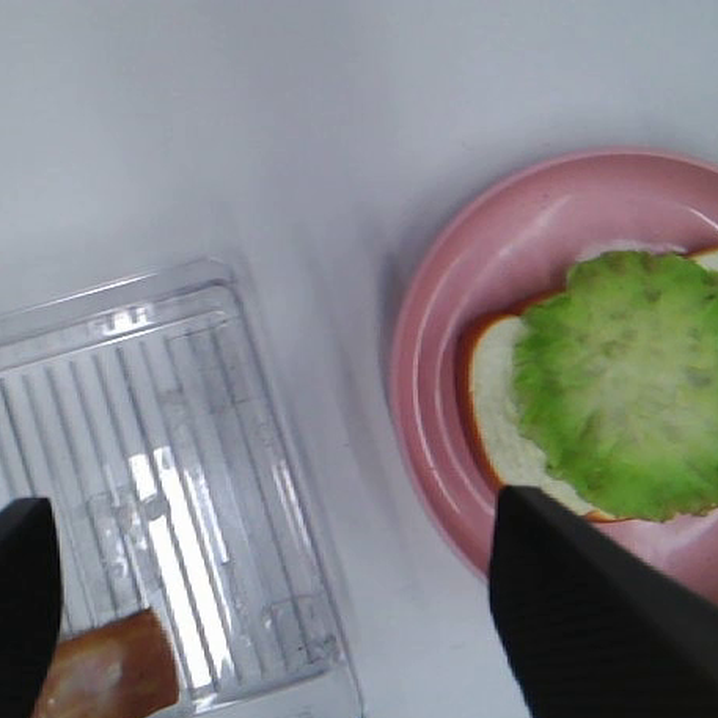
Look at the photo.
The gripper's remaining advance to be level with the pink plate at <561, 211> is 9.8 in.
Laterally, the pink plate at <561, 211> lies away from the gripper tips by 5.4 in right.
